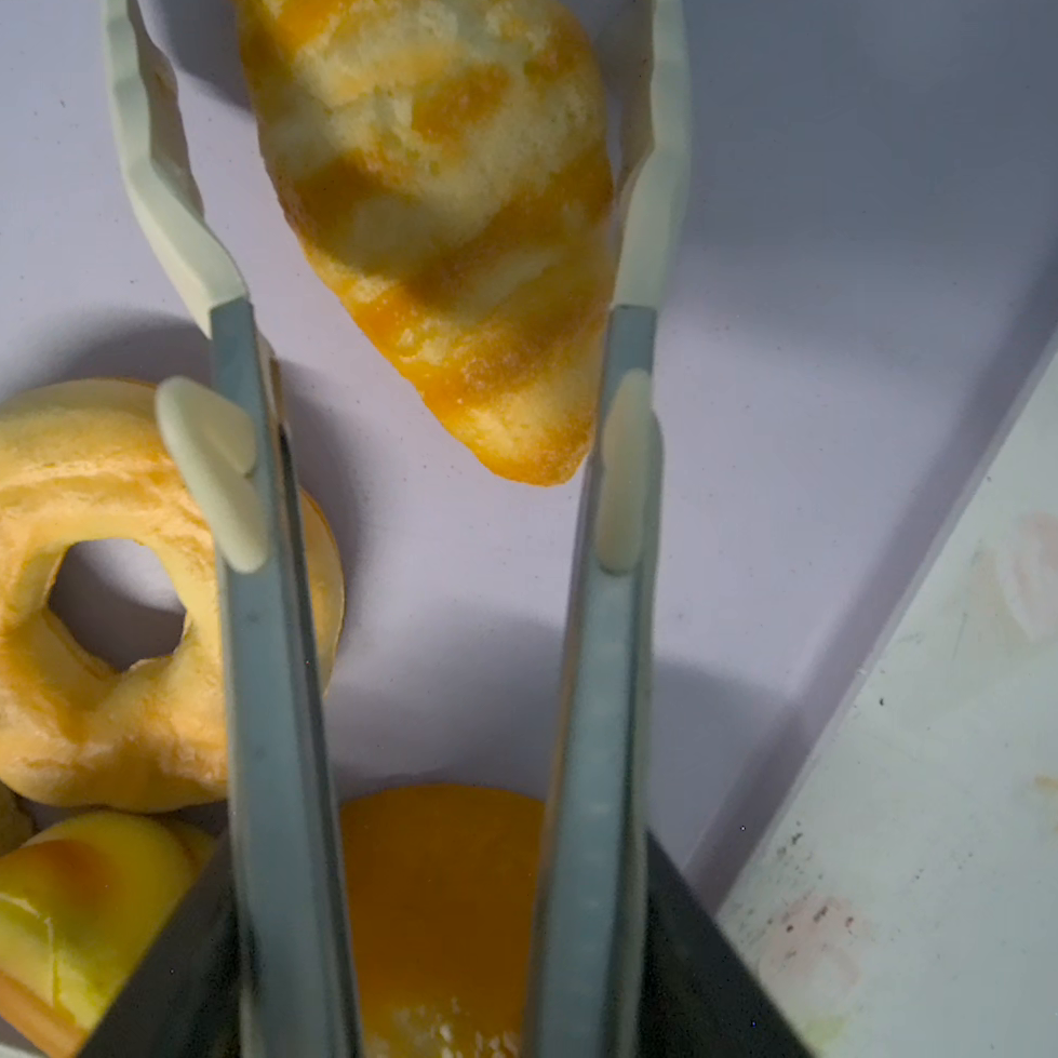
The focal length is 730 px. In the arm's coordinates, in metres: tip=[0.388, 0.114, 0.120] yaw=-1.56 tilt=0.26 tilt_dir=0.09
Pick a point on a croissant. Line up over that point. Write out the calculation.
Croissant: at (418, 65)
Spot straight below the gripper: (425, 555)
Error right in the picture ≈ 0.000 m
Error up in the picture ≈ 0.101 m
Picture right, in the arm's axes = (cos(yaw), sin(yaw)) = (cos(-1.56), sin(-1.56)) = (0.011, -1.000)
Picture up, in the arm's axes = (-sin(yaw), cos(yaw)) = (1.000, 0.011)
Move = error right × picture right + error up × picture up = 0.000 × (0.011, -1.000) + 0.101 × (1.000, 0.011) = (0.101, 0.001) m
Goal = tip + move = (0.388, 0.114) + (0.101, 0.001) = (0.489, 0.115) m
Distance to move = √(0.101² + 0.001²) = 0.101 m
Lined up already (within 0.02 m)? 0.101 ≥ 0.02, so no
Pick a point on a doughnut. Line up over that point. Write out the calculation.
Doughnut: at (57, 474)
Spot straight below the gripper: (425, 555)
Error right in the picture ≈ -0.082 m
Error up in the picture ≈ 0.028 m
Picture right, in the arm's axes = (cos(yaw), sin(yaw)) = (cos(-1.56), sin(-1.56)) = (0.011, -1.000)
Picture up, in the arm's axes = (-sin(yaw), cos(yaw)) = (1.000, 0.011)
Move = error right × picture right + error up × picture up = -0.082 × (0.011, -1.000) + 0.028 × (1.000, 0.011) = (0.027, 0.082) m
Goal = tip + move = (0.388, 0.114) + (0.027, 0.082) = (0.415, 0.196) m
Distance to move = √(0.027² + 0.082²) = 0.086 m
Lined up already (within 0.02 m)? 0.086 ≥ 0.02, so no
